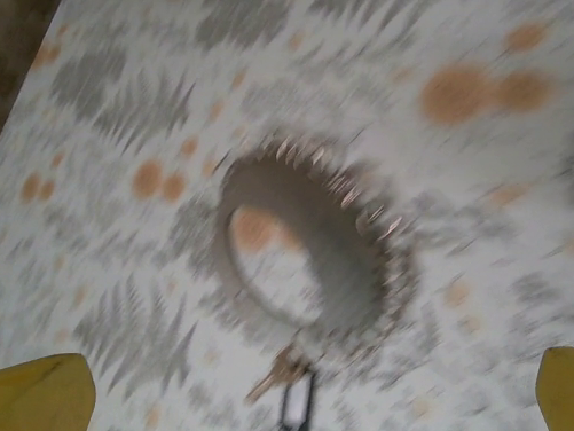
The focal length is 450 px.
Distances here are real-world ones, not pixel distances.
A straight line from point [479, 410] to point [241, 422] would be 0.159 m long.
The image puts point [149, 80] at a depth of 0.485 m.
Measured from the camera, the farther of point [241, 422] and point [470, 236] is point [241, 422].
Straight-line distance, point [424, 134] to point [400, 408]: 0.170 m.
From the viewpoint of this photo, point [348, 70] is 0.340 m away.
